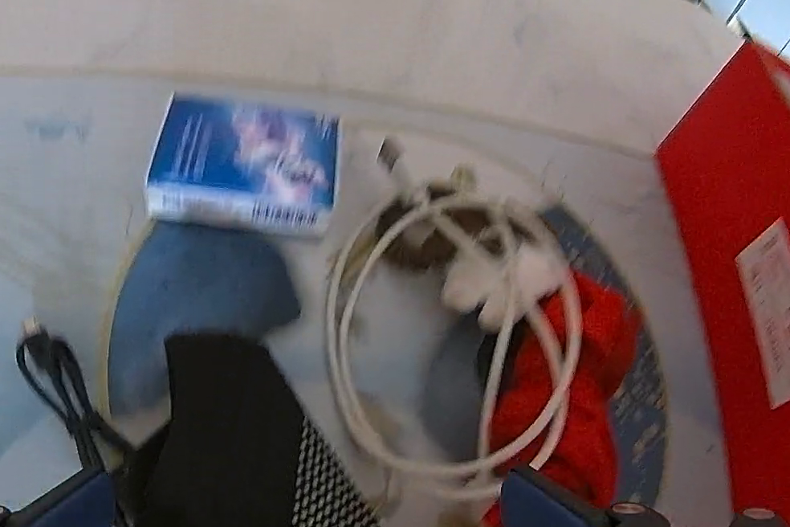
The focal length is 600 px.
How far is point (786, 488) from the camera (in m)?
0.19
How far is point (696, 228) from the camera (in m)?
0.28
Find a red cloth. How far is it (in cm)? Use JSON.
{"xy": [591, 439], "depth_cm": 17.9}
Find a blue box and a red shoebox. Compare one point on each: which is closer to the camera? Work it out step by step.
Blue box: pixel (247, 165), depth ≈ 22.8 cm
Red shoebox: pixel (788, 322), depth ≈ 20.5 cm
Depths: 20.5 < 22.8
Closer: red shoebox
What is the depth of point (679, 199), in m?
0.30
